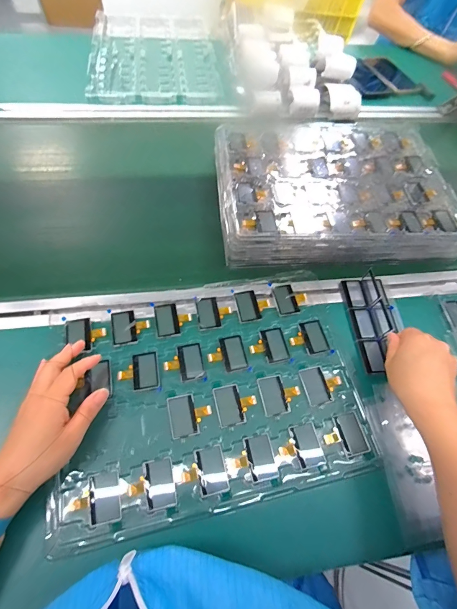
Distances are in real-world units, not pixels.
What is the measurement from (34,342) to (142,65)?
64.4 cm

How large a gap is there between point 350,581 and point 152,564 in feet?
2.712

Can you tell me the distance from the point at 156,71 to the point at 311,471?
2.658 ft

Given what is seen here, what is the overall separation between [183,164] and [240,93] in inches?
8.93

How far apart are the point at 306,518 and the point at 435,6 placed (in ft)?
4.204

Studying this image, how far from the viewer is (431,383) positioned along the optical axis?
0.342 meters

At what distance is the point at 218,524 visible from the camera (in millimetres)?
341

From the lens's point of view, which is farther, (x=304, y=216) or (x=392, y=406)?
(x=304, y=216)

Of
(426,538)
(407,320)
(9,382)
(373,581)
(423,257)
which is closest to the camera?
(426,538)

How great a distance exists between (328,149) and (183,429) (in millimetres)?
504

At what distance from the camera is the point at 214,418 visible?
0.392 m

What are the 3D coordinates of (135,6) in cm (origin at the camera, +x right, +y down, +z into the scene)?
(-33.7, -107.8, 121.1)

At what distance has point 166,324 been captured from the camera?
1.446ft

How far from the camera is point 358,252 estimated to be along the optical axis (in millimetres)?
497

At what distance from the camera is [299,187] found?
528 mm

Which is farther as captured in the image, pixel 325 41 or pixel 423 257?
pixel 325 41

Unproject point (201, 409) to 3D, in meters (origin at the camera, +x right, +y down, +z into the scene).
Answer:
(-0.032, 0.124, 0.395)

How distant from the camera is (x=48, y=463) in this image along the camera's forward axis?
319mm

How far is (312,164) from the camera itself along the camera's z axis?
1.833 ft

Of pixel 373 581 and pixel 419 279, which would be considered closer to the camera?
pixel 419 279

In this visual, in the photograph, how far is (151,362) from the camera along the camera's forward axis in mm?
415

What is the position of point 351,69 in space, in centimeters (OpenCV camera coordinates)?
(25.9, -49.6, 70.6)

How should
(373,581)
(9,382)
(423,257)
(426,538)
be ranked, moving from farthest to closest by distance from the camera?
(373,581) > (423,257) > (9,382) > (426,538)
